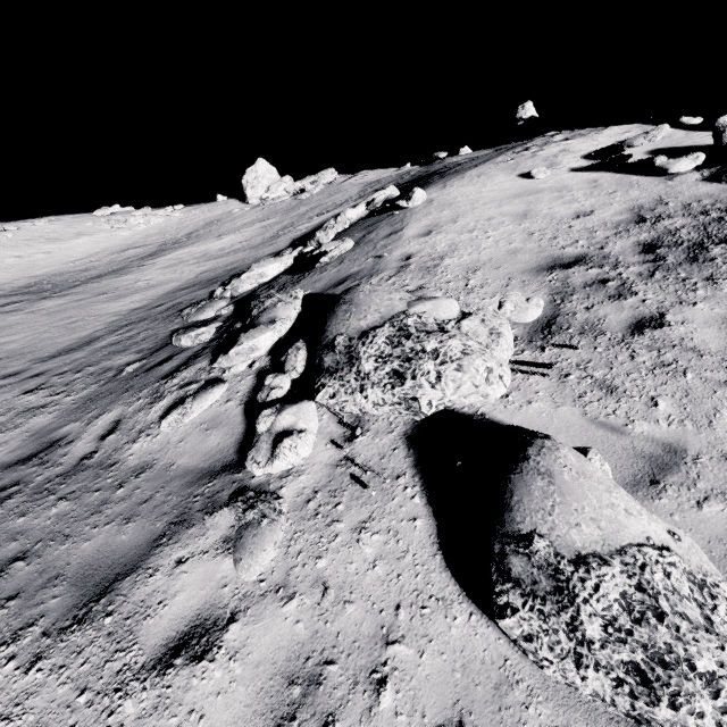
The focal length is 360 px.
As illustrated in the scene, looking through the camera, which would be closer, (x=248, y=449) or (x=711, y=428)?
(x=711, y=428)

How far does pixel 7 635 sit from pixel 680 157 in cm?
1366

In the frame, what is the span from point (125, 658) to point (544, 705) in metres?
3.00

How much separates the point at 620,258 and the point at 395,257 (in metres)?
3.93

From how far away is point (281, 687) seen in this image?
2484 mm

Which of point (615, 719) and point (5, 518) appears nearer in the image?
point (615, 719)

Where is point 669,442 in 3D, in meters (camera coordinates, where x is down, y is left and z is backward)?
(0.72, -2.80, -3.32)

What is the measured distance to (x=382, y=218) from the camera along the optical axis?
425 inches

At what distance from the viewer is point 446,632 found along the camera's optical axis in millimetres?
2533

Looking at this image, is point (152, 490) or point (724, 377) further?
point (152, 490)

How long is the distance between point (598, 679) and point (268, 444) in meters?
3.37

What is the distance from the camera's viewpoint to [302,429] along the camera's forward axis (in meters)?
4.17

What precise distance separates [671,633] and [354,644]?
1.95 metres

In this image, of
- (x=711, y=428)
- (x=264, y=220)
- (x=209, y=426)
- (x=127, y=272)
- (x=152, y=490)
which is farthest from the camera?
(x=264, y=220)

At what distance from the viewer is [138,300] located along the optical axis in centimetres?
1379

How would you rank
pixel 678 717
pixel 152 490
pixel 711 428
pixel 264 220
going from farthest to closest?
pixel 264 220 > pixel 152 490 > pixel 711 428 > pixel 678 717

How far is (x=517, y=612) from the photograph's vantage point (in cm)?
240

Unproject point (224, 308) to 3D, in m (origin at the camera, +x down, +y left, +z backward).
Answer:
(-1.37, 3.46, -9.03)

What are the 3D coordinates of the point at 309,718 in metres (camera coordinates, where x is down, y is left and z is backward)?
(2.26, 0.34, -2.32)

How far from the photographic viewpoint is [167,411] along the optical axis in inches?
224

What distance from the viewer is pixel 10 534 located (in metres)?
4.31

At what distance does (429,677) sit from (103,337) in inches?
463

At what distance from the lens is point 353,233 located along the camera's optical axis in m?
10.7
